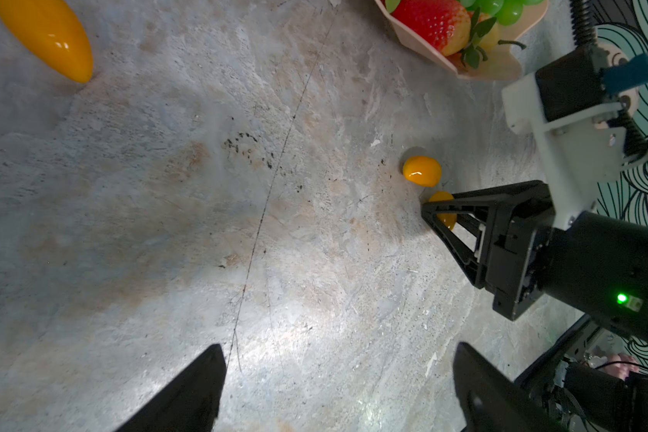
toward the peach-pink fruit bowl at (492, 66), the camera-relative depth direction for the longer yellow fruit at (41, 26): farther
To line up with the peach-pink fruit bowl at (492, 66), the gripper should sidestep right.
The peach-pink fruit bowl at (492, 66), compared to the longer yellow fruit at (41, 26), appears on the right side in the image.
